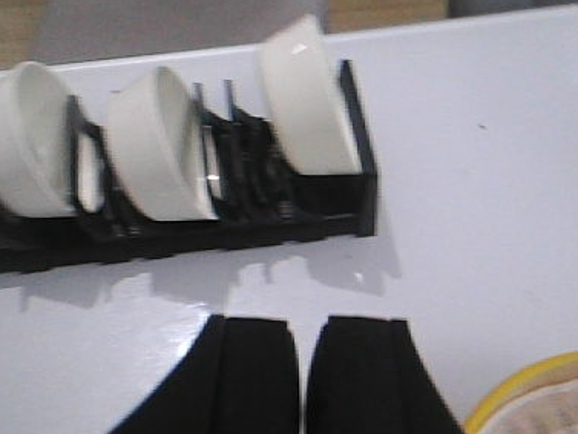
1. How much distance separates the camera from the surface at (134, 128)? Measure in cm.
51.3cm.
2. How far apart, point to point, are the surface at (367, 209) and the surface at (442, 255)? Measure in cm.
6.9cm.
3. What depth would a depth sensor at the camera report for the surface at (443, 433)? Measure in cm.
9.0cm.
4. Distance, the surface at (485, 319) to the surface at (443, 433)? Measure in cm.
47.9cm.
5. depth of the surface at (442, 255)
Measure in cm.
58.2cm.
6. Give an estimate of the distance between the surface at (186, 313) and the surface at (354, 192). Measure in cm.
15.6cm.
7. What's the depth of the surface at (485, 319) in this frame? Measure in cm.
54.9cm.
